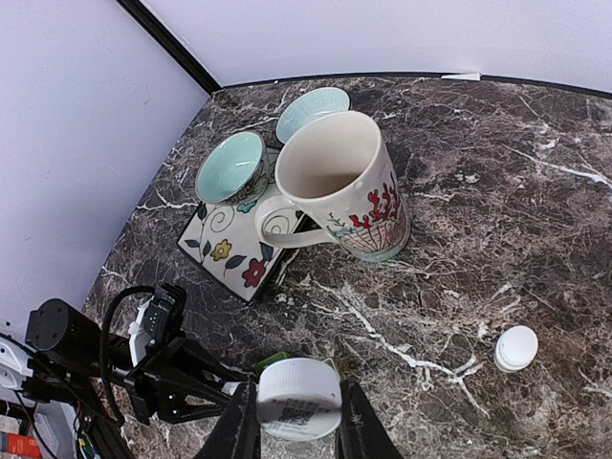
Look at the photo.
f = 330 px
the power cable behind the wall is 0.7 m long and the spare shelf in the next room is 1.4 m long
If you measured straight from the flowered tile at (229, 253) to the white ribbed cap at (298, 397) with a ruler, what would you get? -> 38 cm
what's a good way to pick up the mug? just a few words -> grip it gently by the handle
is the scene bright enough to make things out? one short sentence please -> yes, it's lit well enough to see the objects clearly.
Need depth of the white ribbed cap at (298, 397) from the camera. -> 8 cm
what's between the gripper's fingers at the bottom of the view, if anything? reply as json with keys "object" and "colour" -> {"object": "round cap or lid", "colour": "white"}
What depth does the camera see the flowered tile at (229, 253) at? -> 44 cm
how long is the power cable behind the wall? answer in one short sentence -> the power cable behind the wall is 0.7 m long.
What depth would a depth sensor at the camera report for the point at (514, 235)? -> 27 cm
